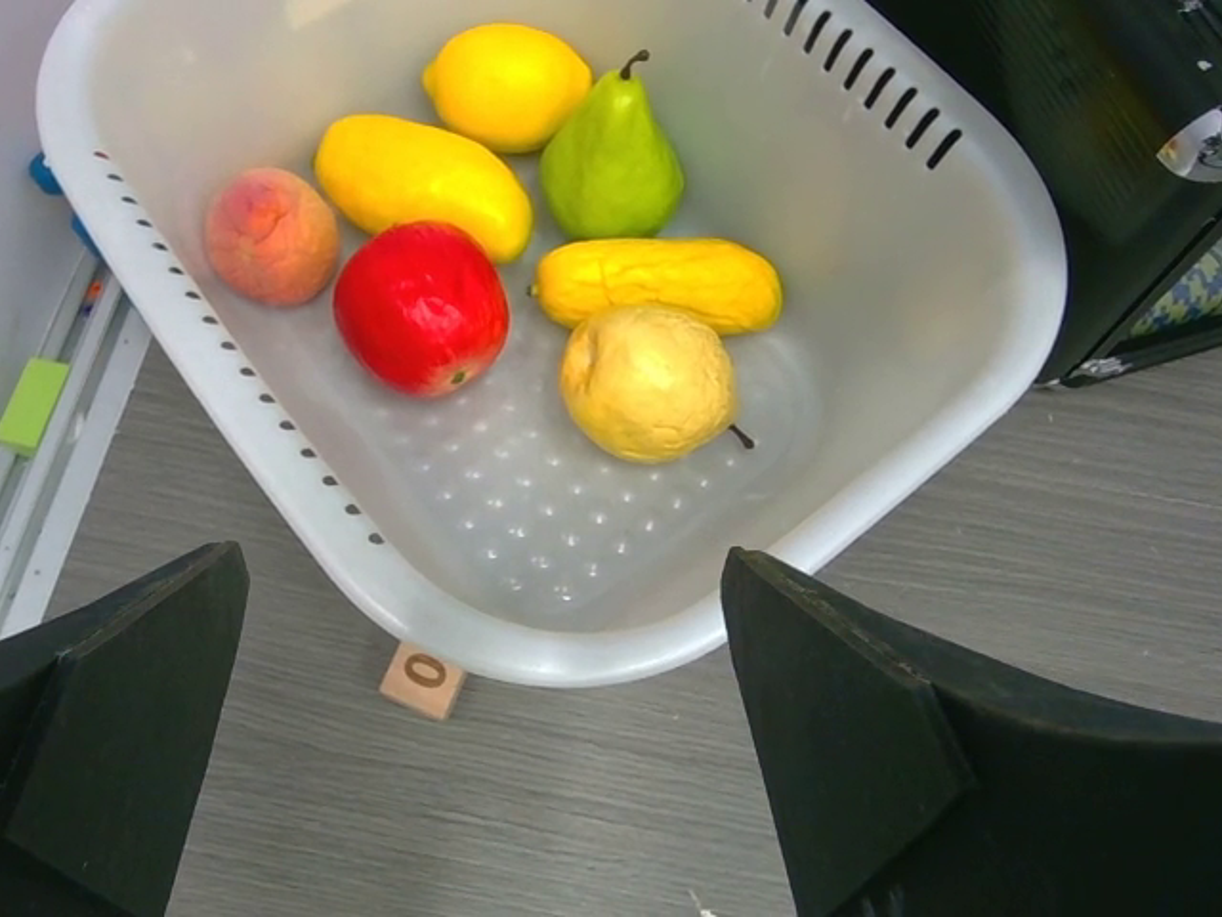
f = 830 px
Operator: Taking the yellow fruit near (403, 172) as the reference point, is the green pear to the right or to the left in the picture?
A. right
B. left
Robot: A
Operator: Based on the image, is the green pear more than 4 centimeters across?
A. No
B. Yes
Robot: B
